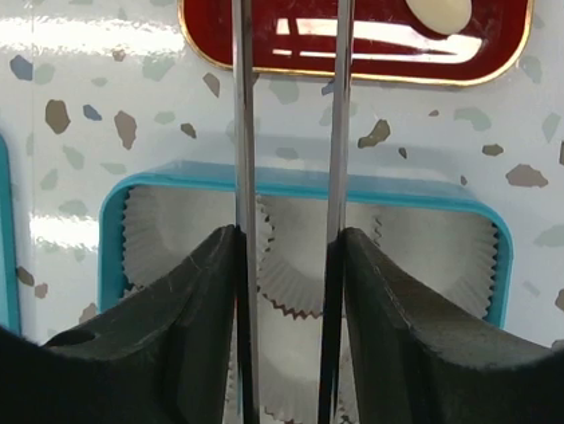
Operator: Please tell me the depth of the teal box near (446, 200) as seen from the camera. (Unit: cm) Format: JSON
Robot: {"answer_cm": 22.3}
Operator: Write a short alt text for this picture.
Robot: A gripper with two long metal fingers reaches over a teal box of white paper liners toward a red tray on a speckled surface.
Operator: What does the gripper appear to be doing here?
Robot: It may be moving a small cream-coloured item between the red tray and the paper liners, though it isn't holding anything that can be seen.
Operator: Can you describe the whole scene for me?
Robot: The view looks down on a white surface with brown, grey and bluish speckles. A red tray with a gold-coloured rim sits at the top with a smooth cream-coloured object in it, and a teal box holding white pleated paper cups is below. Two shiny metal fingers with dark mounts cross the middle, and part of another teal item shows at the left edge.
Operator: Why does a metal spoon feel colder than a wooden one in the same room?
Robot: Metal conducts heat away from your hand faster than wood does, so it feels colder even at the same temperature.
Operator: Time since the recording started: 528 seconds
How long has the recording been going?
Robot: 528 seconds
